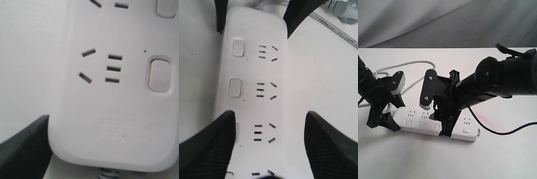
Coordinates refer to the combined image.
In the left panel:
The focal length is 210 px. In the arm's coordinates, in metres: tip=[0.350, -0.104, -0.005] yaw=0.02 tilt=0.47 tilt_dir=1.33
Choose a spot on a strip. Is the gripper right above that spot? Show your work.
Strip: at (119, 117)
Going straight down, the gripper lands at: (117, 137)
Gap right in the image: about -0.001 m
Gap up in the image: about 0.012 m
Image right, in the arm's axes = (cos(yaw), sin(yaw)) = (cos(0.02), sin(0.02)) = (1.000, 0.020)
Image up, in the arm's axes = (-sin(yaw), cos(yaw)) = (-0.020, 1.000)
Move = gap right * image right + gap up * image up = -0.001 * (1.000, 0.020) + 0.012 * (-0.020, 1.000) = (-0.001, 0.012) m
Goal = tip + move = (0.350, -0.104) + (-0.001, 0.012) = (0.349, -0.092) m
Distance to move = sqrt((-0.001)^2 + 0.012^2) = 0.012 m
Lined up (within 0.02 m)? 0.012 < 0.02, so yes
